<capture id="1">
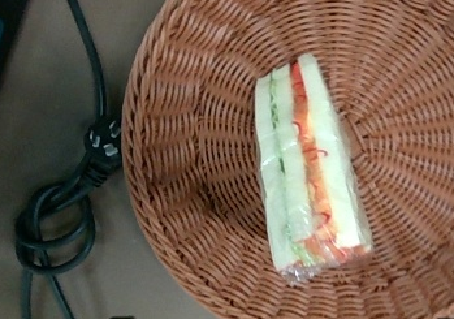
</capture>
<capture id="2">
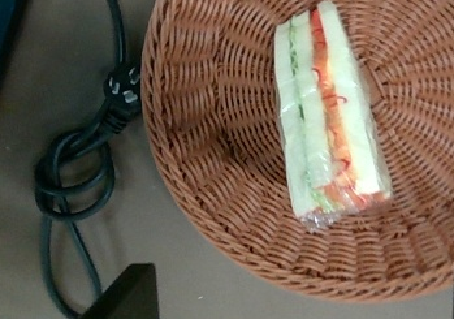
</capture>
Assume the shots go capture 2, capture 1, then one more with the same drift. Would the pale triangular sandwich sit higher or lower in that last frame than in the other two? lower
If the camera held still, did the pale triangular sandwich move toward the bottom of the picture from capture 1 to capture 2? no
